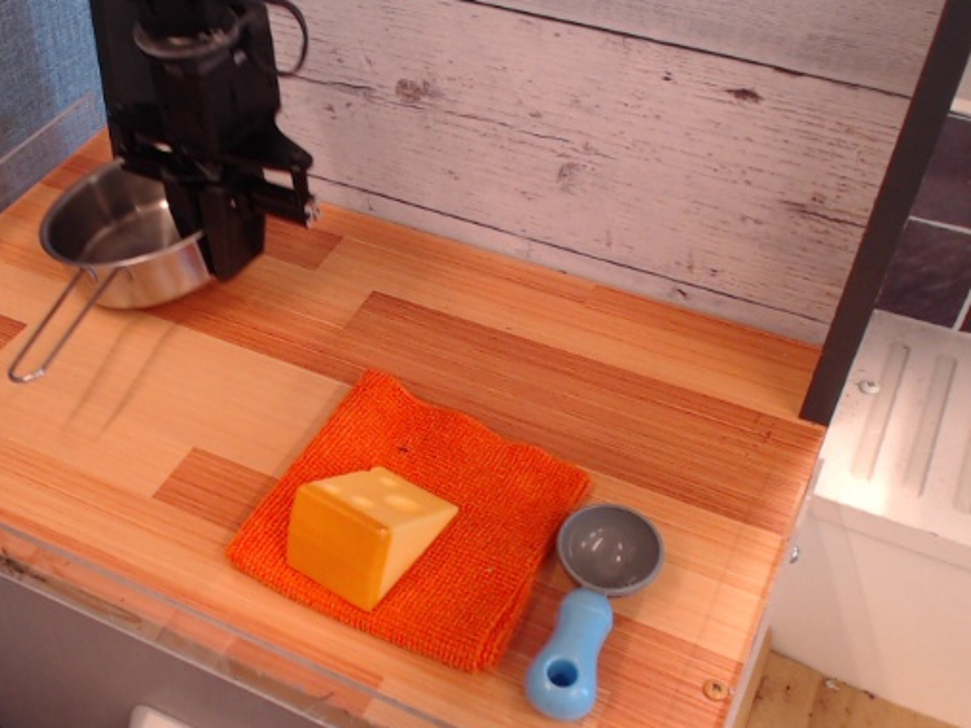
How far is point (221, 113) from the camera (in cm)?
45.9
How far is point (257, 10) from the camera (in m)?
0.456
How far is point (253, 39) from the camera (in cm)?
45.9
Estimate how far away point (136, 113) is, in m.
0.490
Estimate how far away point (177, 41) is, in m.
0.437
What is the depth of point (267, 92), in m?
0.479
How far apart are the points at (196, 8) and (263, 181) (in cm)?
7.7
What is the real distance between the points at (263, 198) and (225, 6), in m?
0.075
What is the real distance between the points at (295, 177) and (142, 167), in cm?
8.5
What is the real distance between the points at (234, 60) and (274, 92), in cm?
3.3
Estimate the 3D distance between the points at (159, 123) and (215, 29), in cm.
6.1
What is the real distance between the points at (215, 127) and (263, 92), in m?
0.031
